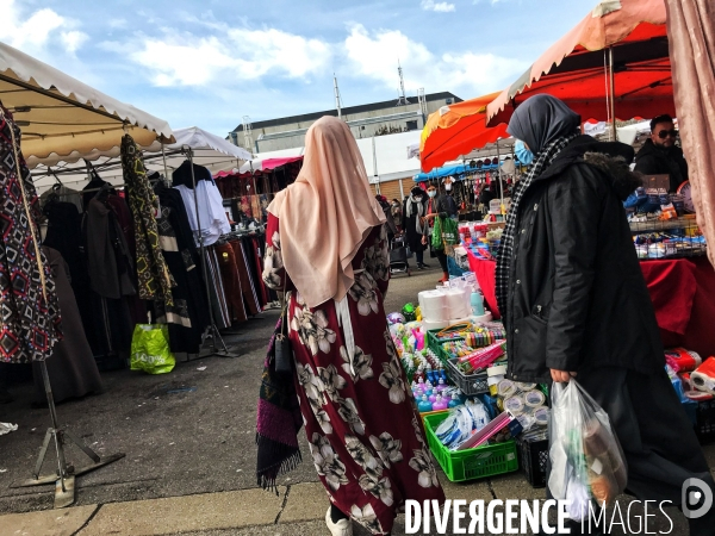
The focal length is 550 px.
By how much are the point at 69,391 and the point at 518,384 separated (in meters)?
4.61

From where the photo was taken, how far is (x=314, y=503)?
3213mm

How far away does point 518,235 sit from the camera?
7.97 feet

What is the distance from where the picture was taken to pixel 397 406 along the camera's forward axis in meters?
2.65

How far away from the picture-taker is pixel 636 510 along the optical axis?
273 cm

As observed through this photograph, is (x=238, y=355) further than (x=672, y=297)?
Yes

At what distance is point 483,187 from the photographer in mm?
18250

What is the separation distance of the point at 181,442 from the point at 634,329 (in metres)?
3.50

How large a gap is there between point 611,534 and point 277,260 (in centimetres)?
203

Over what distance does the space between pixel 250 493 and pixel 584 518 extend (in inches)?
79.8

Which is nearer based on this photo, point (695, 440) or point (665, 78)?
point (695, 440)

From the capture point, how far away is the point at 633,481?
225cm

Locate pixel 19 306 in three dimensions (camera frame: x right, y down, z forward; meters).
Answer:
(-1.97, 0.23, 3.23)

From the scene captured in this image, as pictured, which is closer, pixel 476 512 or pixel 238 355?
pixel 476 512

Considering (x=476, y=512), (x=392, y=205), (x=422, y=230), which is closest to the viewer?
(x=476, y=512)

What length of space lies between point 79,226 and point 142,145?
1498 mm

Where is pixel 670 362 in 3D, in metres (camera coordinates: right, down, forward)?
(2.01, 0.61, 3.57)

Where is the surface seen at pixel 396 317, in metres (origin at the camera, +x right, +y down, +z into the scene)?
(0.43, 0.55, 6.15)

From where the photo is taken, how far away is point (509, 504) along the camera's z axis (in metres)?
2.94

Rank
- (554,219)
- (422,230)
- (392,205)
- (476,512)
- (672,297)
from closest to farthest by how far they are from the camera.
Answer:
1. (554,219)
2. (476,512)
3. (672,297)
4. (422,230)
5. (392,205)

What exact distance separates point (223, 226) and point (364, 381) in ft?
18.1

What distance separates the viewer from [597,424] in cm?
213

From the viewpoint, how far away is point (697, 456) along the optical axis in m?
2.26
